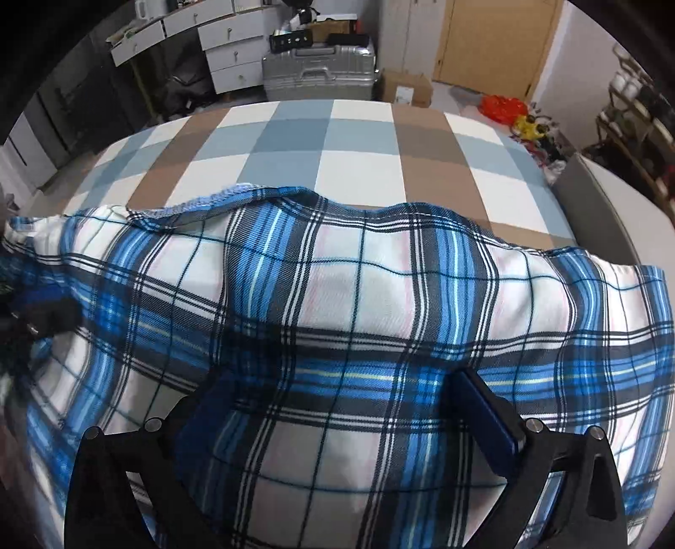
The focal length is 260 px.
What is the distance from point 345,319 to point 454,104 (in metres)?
1.518

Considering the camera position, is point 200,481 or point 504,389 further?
point 504,389

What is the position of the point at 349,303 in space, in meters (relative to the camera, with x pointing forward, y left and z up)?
(0.101, -0.001, -0.004)

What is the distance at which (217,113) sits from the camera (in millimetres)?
200

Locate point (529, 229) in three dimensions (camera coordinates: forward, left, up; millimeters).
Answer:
(143, -126, 44)

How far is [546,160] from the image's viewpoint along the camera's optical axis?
0.751 m

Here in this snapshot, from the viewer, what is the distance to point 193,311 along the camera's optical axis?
0.331 feet

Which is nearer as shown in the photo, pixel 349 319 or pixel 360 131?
pixel 349 319

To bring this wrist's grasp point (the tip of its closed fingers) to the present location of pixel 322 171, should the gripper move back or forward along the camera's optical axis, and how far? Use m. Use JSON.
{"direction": "forward", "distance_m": 0.025}

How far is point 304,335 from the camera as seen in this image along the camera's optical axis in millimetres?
101

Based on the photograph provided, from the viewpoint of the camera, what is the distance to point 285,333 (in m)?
0.101

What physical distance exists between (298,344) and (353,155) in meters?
0.133

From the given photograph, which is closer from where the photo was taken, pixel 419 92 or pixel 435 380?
pixel 435 380

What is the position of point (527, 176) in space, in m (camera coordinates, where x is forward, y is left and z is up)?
(0.168, -0.157, 0.102)

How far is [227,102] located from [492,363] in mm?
1581

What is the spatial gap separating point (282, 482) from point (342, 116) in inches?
9.98

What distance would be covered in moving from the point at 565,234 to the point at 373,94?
1136 mm

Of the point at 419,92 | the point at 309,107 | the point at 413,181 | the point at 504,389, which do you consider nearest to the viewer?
the point at 504,389

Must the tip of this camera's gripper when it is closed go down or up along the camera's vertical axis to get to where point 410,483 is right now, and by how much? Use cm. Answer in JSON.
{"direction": "down", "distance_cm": 4.2}

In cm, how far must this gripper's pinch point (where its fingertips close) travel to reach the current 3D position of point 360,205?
8.8

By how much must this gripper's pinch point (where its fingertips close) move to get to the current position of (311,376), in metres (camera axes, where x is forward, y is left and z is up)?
(-0.027, 0.015, 0.002)

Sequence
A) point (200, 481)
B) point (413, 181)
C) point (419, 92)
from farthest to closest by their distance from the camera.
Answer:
point (419, 92) → point (413, 181) → point (200, 481)

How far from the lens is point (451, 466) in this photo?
0.283 ft

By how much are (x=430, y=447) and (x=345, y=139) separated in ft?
0.656

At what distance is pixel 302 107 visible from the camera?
7.69 inches

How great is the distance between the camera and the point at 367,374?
0.102 meters

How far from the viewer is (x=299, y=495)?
81mm
